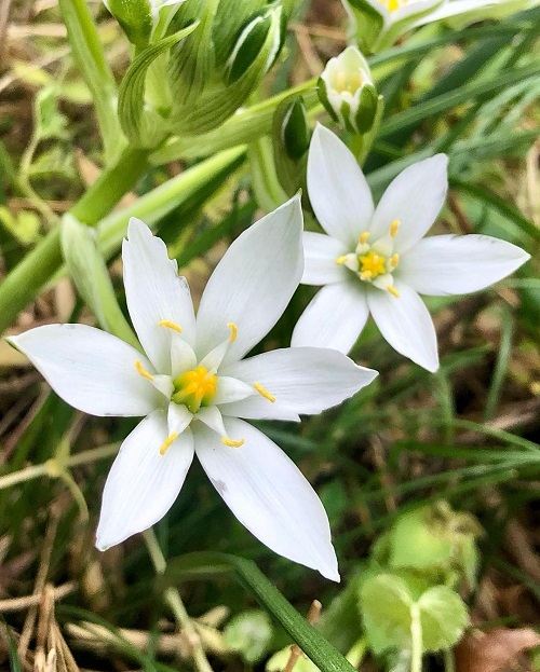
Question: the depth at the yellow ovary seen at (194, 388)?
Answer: 113 millimeters

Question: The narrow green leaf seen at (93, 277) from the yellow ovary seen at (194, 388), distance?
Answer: 18 millimeters

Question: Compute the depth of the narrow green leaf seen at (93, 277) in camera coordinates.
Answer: 119 millimeters

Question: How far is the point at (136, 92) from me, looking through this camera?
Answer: 114 millimeters

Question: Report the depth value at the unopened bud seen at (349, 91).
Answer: 125 millimeters

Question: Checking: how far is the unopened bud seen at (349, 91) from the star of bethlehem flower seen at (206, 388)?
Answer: 40 millimeters

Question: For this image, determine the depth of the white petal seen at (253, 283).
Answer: 112 millimeters

